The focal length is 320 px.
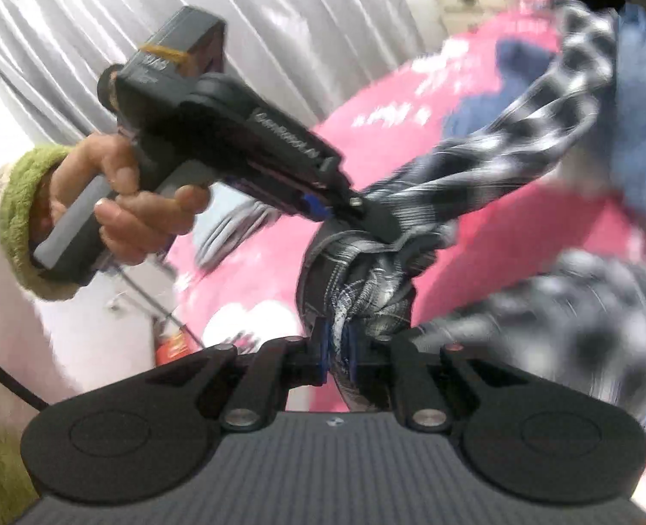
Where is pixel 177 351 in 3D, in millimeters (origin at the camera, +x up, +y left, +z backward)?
(-386, 638, -1272)

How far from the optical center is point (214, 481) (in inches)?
1.67

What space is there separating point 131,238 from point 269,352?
0.446 feet

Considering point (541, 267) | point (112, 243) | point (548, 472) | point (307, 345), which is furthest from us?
point (541, 267)

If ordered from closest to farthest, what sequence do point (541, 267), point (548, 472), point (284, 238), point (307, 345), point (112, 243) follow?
point (548, 472) → point (307, 345) → point (112, 243) → point (541, 267) → point (284, 238)

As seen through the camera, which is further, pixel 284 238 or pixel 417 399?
pixel 284 238

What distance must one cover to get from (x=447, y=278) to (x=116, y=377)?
4.065 feet

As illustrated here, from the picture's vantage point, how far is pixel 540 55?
0.296 metres

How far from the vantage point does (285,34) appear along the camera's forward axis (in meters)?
1.148

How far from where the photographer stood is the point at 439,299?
0.330 meters

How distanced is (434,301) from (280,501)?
0.319m

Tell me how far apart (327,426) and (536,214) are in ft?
1.233

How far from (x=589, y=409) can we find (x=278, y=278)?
1.451 ft

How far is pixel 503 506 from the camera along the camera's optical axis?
33 millimetres

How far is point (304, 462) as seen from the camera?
0.157 ft

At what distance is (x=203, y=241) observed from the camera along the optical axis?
566 mm

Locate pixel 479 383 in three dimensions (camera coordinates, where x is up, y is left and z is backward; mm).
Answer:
(-29, -37, -66)

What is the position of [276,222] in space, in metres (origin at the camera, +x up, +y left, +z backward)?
(0.071, 0.082, -0.565)

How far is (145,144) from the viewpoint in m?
0.163

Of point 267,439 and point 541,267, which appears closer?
point 267,439

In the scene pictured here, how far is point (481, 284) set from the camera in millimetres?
314

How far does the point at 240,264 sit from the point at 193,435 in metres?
0.504

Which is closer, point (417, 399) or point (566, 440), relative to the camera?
point (566, 440)
